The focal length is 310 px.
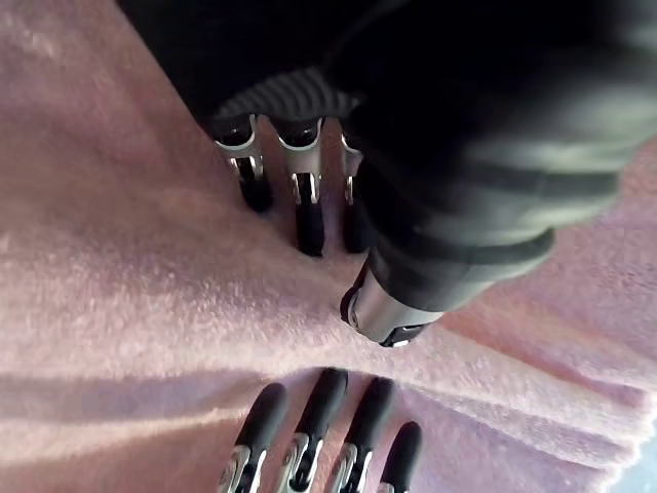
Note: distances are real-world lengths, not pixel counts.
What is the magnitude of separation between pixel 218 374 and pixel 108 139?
0.101 m

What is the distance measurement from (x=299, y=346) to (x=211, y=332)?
0.105 feet

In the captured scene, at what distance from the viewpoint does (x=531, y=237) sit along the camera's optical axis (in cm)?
6.2

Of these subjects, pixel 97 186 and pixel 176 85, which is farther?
pixel 97 186

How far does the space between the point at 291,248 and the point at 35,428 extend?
125 mm

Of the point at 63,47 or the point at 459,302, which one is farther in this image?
the point at 63,47

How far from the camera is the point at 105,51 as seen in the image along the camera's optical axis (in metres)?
0.115

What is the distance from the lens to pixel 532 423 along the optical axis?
0.131 metres

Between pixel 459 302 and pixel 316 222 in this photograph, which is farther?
pixel 316 222

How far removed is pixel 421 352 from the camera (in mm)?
124

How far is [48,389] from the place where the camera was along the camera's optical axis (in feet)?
0.393

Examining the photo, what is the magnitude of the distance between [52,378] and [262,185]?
109 mm

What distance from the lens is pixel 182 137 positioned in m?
0.124

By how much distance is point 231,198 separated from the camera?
0.123 m

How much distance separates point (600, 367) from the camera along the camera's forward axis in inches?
5.16

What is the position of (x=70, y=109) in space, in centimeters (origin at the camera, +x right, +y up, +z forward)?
(-10.2, 5.6, 11.8)

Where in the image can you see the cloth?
(124, 277)

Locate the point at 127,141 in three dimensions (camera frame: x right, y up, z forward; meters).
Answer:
(-0.082, 0.045, 0.122)
